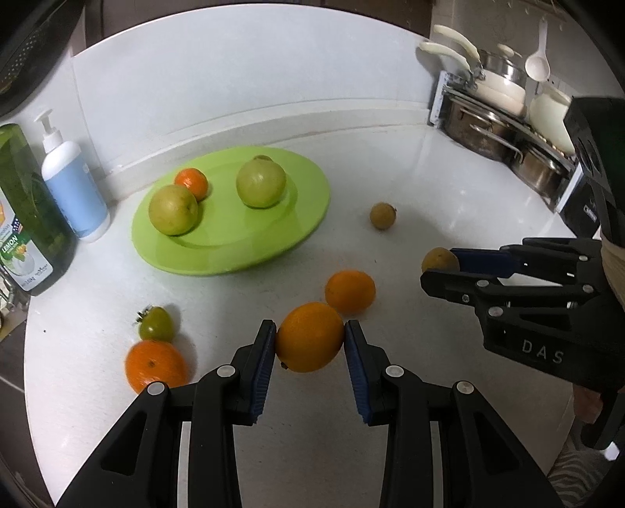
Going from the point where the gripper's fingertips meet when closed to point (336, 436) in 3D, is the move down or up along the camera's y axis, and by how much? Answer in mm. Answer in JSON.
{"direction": "down", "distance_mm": 70}

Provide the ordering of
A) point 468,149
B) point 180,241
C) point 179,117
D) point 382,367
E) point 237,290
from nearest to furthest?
1. point 382,367
2. point 237,290
3. point 180,241
4. point 179,117
5. point 468,149

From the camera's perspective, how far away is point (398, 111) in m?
0.44

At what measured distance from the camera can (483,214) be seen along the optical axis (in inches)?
10.55

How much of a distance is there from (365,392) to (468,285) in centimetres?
8.7

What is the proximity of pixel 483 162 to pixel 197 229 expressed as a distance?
569mm

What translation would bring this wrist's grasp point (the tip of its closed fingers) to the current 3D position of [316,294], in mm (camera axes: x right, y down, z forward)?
(5, -12, 54)

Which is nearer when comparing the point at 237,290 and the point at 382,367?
the point at 382,367

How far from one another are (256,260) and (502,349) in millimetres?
166

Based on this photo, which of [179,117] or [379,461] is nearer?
[379,461]

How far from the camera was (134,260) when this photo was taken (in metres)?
0.20

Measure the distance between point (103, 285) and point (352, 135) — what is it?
1.458 feet

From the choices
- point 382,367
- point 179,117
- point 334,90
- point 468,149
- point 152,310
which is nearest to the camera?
point 382,367

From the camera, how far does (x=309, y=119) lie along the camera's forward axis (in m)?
0.36

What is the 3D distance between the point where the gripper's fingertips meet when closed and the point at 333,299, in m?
0.04

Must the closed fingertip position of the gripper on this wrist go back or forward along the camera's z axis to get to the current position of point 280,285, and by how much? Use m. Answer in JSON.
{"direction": "forward", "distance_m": 0.059}

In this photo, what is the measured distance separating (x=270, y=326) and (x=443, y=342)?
0.13 m

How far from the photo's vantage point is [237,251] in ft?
0.63

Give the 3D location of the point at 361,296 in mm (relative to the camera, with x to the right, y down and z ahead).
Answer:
(35, 21, 159)

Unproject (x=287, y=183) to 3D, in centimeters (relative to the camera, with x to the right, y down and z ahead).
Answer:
(-2.5, -9.3, 26.4)

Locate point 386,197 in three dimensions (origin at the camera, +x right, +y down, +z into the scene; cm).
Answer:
(9.3, -8.1, 27.0)

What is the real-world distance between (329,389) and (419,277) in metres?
0.12

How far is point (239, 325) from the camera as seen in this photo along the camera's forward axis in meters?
0.17

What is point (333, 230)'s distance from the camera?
230mm

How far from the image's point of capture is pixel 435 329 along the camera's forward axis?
166 mm

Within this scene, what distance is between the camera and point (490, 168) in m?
0.39
